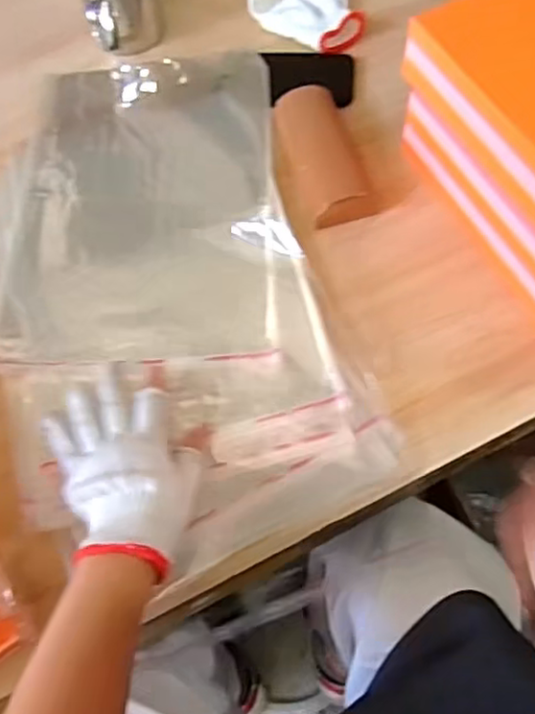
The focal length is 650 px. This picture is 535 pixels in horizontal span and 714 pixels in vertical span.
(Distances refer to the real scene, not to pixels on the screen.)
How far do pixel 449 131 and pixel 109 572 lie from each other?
0.452 m

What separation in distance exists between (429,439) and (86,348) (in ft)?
0.994

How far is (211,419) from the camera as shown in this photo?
0.533 m

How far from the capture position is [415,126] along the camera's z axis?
0.624 metres

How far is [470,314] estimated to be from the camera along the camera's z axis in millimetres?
594

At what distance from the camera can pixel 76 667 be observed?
37.0cm

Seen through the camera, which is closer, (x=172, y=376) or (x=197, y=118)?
(x=172, y=376)

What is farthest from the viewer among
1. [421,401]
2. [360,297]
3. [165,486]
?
[360,297]

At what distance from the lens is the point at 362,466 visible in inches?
20.39

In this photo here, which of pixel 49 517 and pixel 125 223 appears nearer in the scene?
pixel 49 517

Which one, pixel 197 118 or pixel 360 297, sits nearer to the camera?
pixel 360 297

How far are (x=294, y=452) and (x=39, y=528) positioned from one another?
20.7cm

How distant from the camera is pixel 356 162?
63.5 cm

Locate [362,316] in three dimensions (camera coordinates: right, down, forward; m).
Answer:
(0.086, -0.035, 0.590)

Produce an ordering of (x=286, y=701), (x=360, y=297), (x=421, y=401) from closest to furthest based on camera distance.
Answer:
(x=421, y=401), (x=360, y=297), (x=286, y=701)

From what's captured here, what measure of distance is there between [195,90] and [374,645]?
23.31 inches

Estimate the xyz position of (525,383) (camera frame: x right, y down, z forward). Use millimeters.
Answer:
(216, 23, 544)

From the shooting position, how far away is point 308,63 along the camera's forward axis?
71.8 centimetres

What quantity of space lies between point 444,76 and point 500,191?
0.357 ft

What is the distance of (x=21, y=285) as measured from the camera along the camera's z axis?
0.614 meters

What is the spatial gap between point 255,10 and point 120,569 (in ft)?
2.137

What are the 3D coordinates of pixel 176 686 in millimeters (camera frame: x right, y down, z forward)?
(-77, 281, 545)

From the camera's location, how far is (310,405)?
54.1 centimetres
